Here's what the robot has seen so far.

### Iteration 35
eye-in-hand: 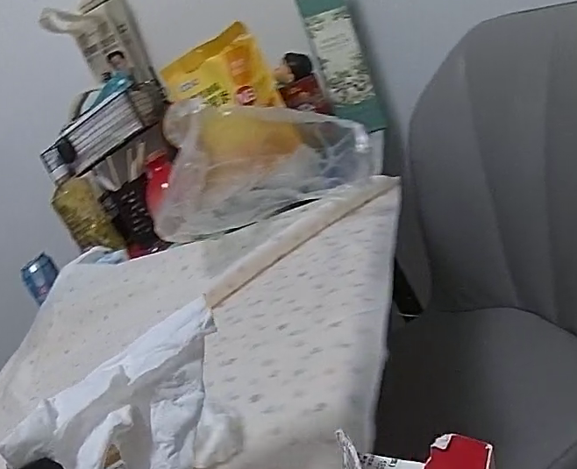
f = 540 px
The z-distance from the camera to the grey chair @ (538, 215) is 700 mm.
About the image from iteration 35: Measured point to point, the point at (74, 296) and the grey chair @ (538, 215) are 645 mm apart.
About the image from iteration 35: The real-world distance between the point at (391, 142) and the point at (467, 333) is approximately 457 mm.

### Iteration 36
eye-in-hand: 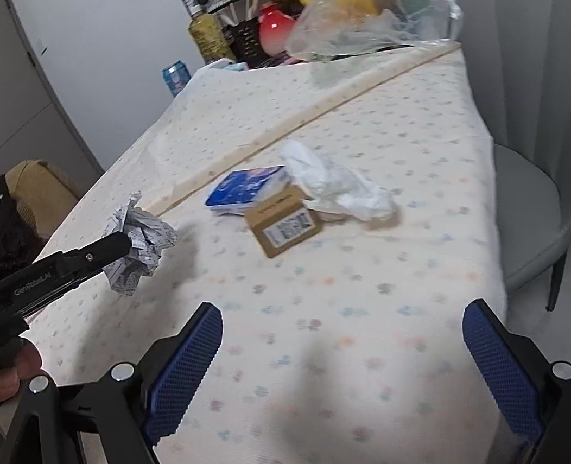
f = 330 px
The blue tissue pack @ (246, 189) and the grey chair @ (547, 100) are 596 mm apart.

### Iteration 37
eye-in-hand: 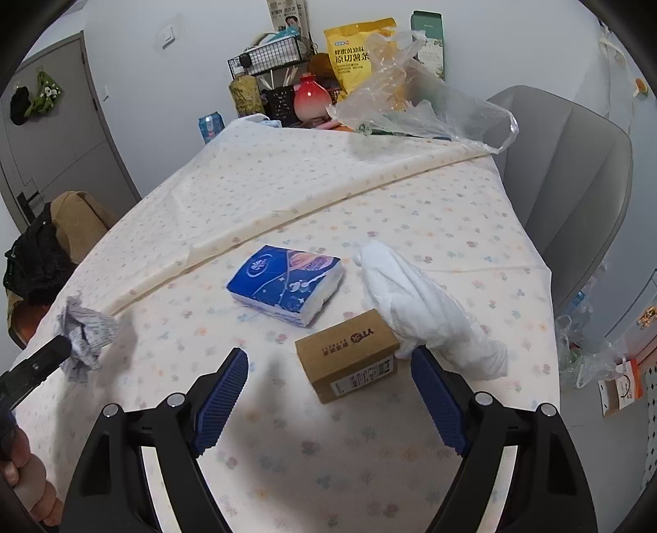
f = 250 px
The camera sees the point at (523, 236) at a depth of 191 mm.
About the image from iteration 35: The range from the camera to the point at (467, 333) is 791 mm.
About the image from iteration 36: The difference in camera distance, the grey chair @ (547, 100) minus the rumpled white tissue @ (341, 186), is 233 mm.
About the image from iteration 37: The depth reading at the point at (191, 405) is 70 mm.
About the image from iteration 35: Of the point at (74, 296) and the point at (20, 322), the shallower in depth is the point at (74, 296).
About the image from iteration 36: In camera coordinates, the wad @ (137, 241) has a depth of 237 mm.
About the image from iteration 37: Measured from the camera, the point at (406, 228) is 215 mm away.
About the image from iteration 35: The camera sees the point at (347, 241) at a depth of 520 mm.
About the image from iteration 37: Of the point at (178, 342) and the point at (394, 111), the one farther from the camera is the point at (394, 111).
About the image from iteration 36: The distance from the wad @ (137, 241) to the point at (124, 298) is 95 mm.
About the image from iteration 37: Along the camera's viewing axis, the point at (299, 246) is 221 mm out.
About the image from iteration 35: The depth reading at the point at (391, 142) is 1084 mm.
